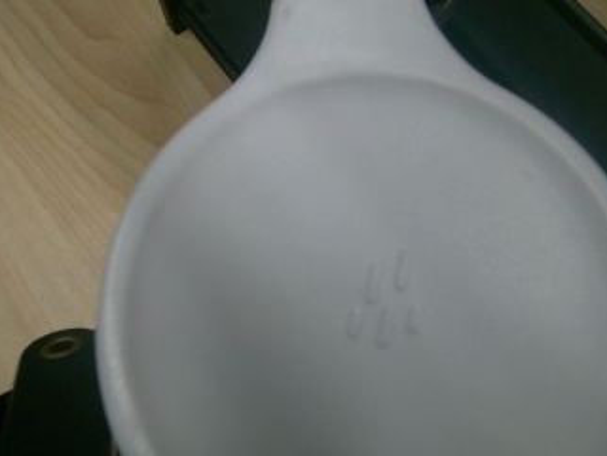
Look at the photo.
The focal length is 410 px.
If you stretched a string from the surface at (31, 276) straight to the surface at (325, 139), how long would it be? Report lengths in centimeters.
Answer:
~23.2 cm
How distant is the surface at (332, 211) from the surface at (484, 57)? Report lengths in centimeters.
Answer:
~22.8 cm
Which one is closer up, the surface at (325, 139) or the surface at (31, 276)?
Answer:
the surface at (325, 139)
Compute the depth of the surface at (332, 211) in camera coordinates. Report lengths in centimeters.
Answer:
~6.9 cm
Quick one: the surface at (496, 48) nearer the lens than the surface at (401, 124)?
Answer:
no
